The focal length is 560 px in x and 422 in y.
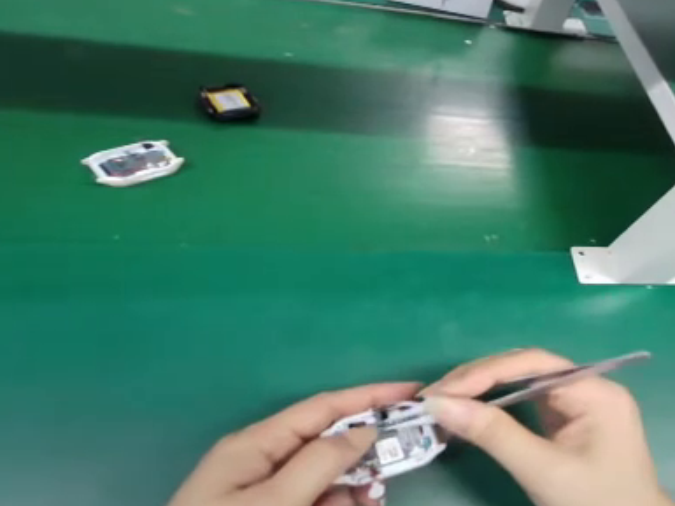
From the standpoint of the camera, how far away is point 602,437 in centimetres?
22.4

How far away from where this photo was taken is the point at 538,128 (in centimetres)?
48.1

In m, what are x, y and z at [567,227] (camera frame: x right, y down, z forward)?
(0.176, -0.025, 0.402)

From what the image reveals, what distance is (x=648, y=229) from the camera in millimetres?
319

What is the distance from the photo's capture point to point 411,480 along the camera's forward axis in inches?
11.86

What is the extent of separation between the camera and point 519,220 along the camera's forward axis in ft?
1.33

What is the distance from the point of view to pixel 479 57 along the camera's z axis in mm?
537

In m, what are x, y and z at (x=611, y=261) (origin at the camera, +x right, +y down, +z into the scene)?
(0.190, 0.010, 0.360)

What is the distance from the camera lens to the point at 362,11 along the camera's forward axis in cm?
56.4

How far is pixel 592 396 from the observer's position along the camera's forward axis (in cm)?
23.0

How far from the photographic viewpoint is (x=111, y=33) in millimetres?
524

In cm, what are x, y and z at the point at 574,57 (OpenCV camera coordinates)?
(25.6, -29.0, 54.9)
